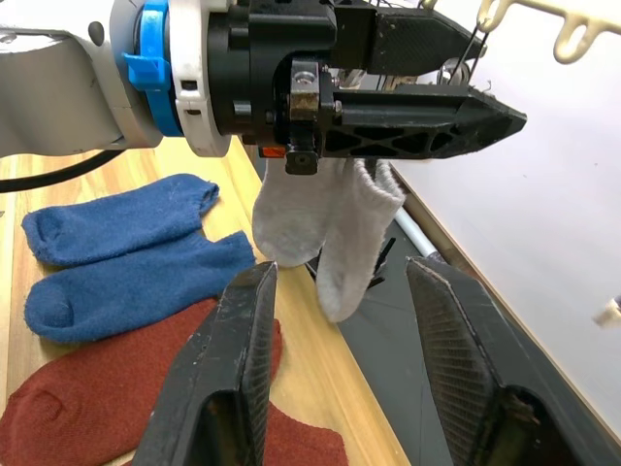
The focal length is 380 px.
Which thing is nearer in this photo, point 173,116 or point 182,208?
point 173,116

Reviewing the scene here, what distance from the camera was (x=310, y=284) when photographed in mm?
354

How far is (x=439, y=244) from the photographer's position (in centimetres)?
127.0

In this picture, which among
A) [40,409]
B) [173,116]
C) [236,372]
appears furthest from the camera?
[40,409]

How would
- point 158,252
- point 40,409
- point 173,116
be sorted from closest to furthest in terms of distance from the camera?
point 173,116
point 40,409
point 158,252

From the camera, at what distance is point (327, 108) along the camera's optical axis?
13.1 centimetres

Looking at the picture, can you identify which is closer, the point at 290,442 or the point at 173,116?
the point at 173,116

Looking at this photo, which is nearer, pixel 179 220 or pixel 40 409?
pixel 40 409

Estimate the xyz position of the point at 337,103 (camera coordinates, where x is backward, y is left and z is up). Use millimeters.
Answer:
(-137, -10, 46)

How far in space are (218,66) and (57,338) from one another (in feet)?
0.802

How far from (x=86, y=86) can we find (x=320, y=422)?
9.88 inches

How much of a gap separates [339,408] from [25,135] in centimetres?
25.4

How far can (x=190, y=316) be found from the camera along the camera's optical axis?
1.017 feet

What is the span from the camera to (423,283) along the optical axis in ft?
0.290

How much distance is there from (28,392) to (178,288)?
0.390ft

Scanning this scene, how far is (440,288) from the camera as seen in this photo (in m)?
0.079

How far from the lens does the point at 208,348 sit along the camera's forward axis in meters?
0.065

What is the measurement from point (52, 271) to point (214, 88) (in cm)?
27.6

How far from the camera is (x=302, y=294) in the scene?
34.5 centimetres

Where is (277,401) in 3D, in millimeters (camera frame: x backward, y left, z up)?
(-280, 24, -126)

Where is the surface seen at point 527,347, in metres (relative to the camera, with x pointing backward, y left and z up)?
(-0.063, -0.036, -0.020)

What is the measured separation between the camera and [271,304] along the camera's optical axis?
9.2 cm
